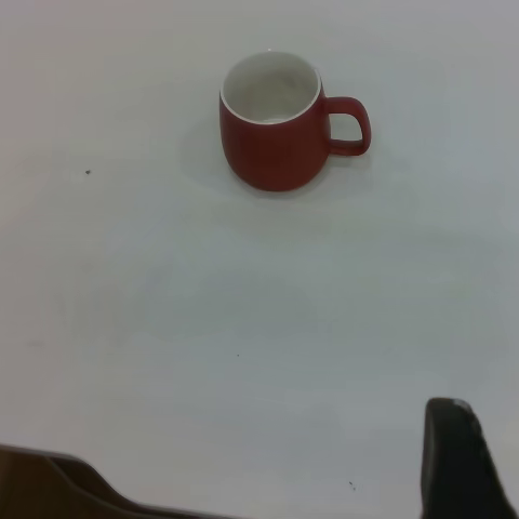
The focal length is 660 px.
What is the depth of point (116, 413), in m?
0.480
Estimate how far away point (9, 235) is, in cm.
55.5
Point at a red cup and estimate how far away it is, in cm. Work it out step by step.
Position in the image: (276, 107)
Edge pixels: (254, 55), (316, 173)
Apparent size = sqrt((316 - 254)**2 + (173 - 55)**2) = 133 px
Actual size ~ 10.9 cm
Depth = focal length * actual size / apparent size = 660 * 10.9 / 133 = 54.1 cm
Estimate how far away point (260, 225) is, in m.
0.552
